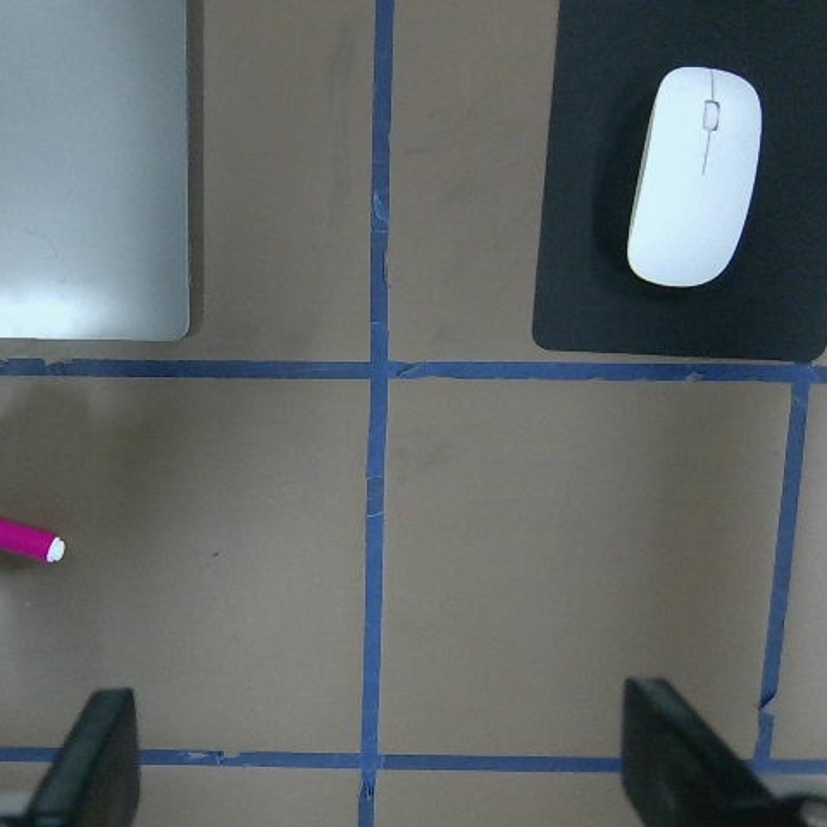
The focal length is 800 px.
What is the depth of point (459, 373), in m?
0.453
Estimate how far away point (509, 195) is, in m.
0.437
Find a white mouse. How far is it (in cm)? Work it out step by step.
Position in the image: (700, 155)
Opposite edges: (676, 286), (717, 69)
Size in the image = √((717 - 676)² + (286 - 69)²) = 221 px
Physical size ≈ 11.1 cm
Distance from the camera = focal length × physical size / size in the image = 800 × 11.1 / 221 = 40.2 cm
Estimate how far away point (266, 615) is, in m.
0.478
